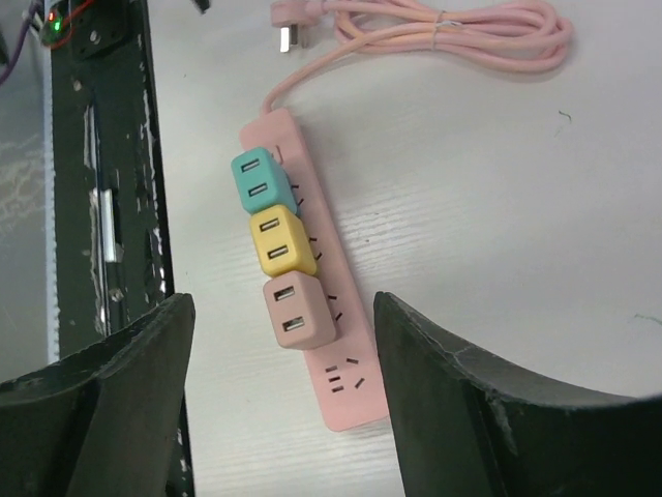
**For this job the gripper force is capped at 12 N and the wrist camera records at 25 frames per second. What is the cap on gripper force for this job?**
12 N

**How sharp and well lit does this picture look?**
It is evenly lit but rather soft, with little fine detail.

**Give me the direct distance from the strip at (347, 389) to the point at (589, 239). Use m.**
~0.173 meters.

**how far is it the point at (287, 31) to the point at (131, 363)
Use m.**
~0.357 meters.

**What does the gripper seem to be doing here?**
It seems to be plugging in or removing small coloured cubes on a pink strip.

**Please report the distance between the lens and the strip at (347, 389). Use m.**
~0.274 meters.

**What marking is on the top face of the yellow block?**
two dark rectangular slots

